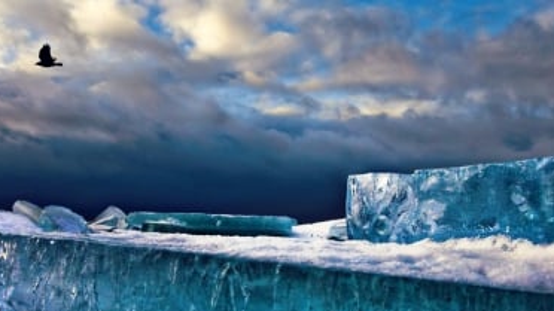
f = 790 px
So how far is the smaller ice block at (210, 223) from pixel (484, 289)? It's about 2.21 m.
So how far is pixel (94, 247) from pixel (233, 268)? It's about 0.53 m.
Find which of the smaller ice block at (210, 223) and pixel (233, 268) lies farther from the camera. That would be the smaller ice block at (210, 223).
